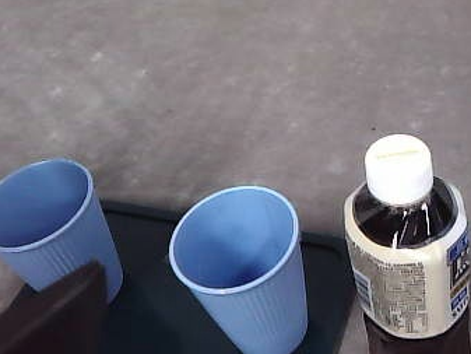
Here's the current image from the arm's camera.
Prompt: Which side of the bottle located at (404, 217) do I nudge, right or left, so it ends up farther from the middle of the image?
Response: left

Prompt: With respect to the bottle located at (404, 217), does a rightward slide of the gripper in the camera image move it away from it or toward it?
Response: toward it

